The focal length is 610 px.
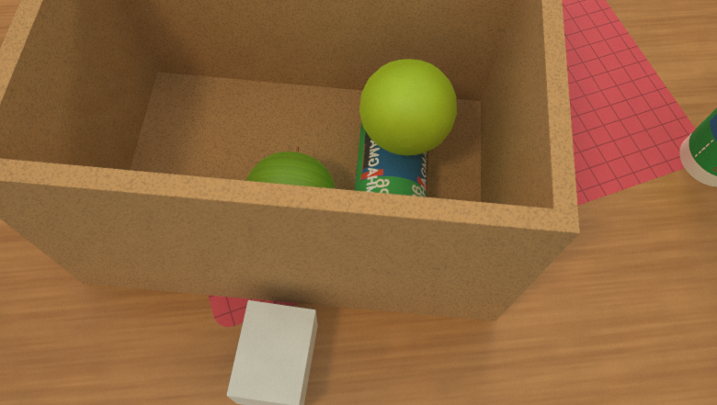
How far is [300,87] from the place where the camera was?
20.31 inches

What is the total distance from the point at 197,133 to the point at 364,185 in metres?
0.16

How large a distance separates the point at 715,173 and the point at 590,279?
13.6 cm

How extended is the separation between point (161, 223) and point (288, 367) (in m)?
0.12

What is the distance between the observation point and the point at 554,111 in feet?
1.03

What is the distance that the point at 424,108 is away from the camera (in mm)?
378

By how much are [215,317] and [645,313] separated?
313 mm

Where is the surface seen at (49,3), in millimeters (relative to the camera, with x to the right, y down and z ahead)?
(-173, -112, 341)

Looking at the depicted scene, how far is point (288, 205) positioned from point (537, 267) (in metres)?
0.14

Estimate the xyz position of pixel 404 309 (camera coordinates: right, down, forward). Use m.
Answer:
(0.033, 0.076, 0.430)

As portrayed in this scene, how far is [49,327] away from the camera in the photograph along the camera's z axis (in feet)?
1.41

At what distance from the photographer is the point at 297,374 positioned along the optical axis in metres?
0.38

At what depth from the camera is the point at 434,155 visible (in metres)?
0.49

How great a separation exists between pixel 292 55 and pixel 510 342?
275mm

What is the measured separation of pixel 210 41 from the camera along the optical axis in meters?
0.48

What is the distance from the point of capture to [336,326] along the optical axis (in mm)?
434

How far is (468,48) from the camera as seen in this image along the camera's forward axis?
455mm

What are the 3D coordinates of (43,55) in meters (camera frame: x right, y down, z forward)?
(-0.176, -0.082, 0.340)
